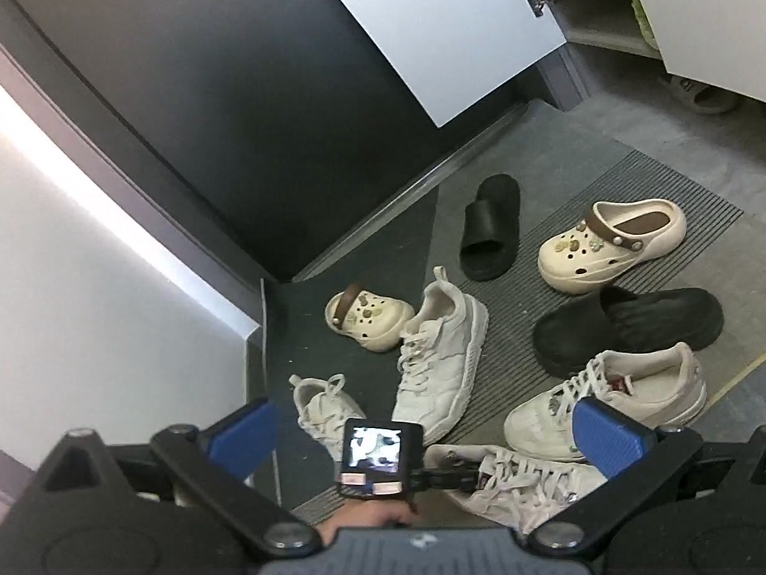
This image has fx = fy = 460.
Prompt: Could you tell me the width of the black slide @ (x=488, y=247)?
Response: Roughly 10.5 centimetres.

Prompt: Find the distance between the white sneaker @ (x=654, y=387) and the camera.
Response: It's about 48.8 centimetres away.

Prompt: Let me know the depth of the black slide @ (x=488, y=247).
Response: Looks like 89.2 centimetres.

